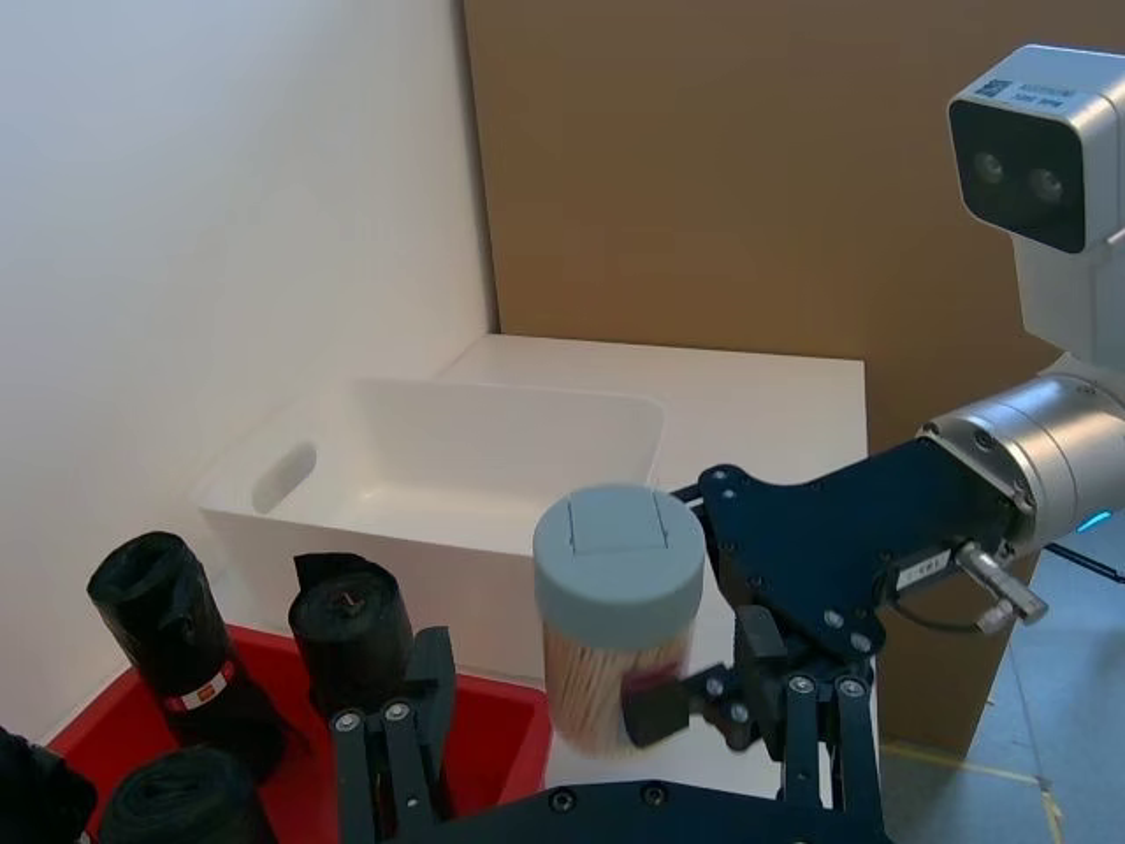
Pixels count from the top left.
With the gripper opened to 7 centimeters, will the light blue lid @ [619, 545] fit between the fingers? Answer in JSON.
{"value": true}
